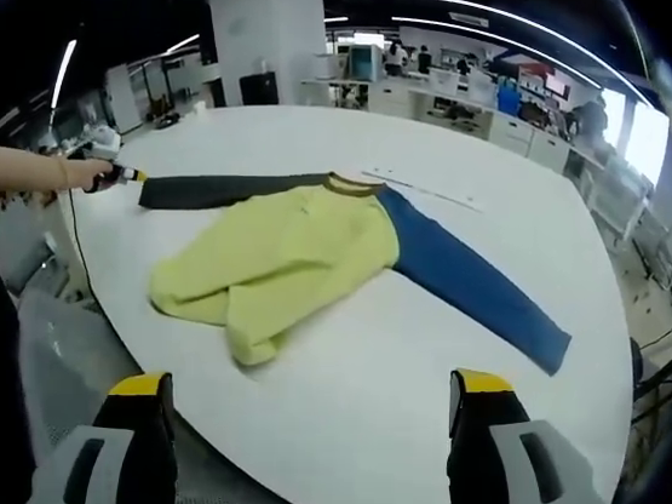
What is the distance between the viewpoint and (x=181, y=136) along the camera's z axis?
3.224 ft

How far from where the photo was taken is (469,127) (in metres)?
3.513

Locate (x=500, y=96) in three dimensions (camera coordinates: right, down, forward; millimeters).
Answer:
(1500, -1386, 1616)

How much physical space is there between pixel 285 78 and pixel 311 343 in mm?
2990

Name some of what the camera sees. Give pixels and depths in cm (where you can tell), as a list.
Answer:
- collar (352,184): 52.4 cm
- white round table (414,373): 24.9 cm
- thin pale strip (430,193): 51.6 cm
- white pillar (268,32)

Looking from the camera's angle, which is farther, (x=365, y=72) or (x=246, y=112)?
(x=365, y=72)

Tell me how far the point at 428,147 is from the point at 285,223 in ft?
1.805

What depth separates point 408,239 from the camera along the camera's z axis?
0.404 metres

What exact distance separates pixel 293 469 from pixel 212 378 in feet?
0.448

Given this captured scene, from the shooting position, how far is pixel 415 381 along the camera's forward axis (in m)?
0.243

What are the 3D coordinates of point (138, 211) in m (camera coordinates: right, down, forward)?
(-0.493, -0.111, 0.502)

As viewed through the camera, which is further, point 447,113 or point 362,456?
point 447,113

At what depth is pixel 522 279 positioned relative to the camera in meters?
0.341

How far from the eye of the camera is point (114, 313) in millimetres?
291

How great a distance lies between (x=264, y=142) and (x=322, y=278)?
1.987ft

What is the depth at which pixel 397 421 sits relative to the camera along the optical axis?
211mm

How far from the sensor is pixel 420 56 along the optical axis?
4.625 metres

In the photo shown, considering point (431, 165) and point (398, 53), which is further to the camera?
point (398, 53)
